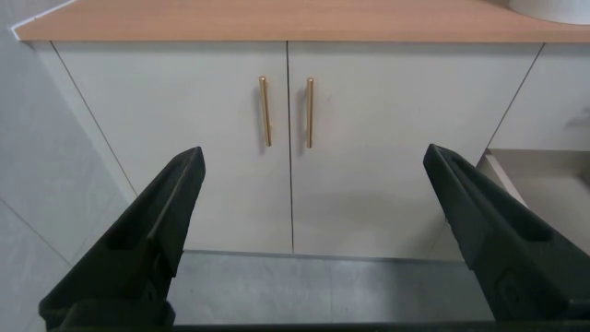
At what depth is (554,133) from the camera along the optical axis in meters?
0.60

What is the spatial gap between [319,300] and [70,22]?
3.139 ft

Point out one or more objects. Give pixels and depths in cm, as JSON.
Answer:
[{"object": "white cabinet doors", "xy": [369, 157], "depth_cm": 66.4}]

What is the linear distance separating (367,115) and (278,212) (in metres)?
0.38

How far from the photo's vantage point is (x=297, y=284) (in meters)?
1.02

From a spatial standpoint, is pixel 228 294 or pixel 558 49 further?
pixel 228 294

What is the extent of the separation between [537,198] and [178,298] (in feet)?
3.65

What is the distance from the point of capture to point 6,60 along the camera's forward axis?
486mm

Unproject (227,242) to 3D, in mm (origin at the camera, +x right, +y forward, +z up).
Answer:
(-211, 943, -226)

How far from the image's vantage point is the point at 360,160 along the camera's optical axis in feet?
2.21

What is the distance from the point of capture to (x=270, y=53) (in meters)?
0.51

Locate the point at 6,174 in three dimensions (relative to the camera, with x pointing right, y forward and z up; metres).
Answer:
(-0.482, 0.495, -0.008)

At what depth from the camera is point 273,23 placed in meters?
0.51

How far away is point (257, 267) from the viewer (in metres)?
1.07

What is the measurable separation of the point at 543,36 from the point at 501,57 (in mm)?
59

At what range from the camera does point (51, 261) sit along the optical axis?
591 millimetres

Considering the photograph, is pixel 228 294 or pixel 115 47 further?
pixel 228 294

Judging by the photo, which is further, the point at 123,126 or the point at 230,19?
the point at 123,126
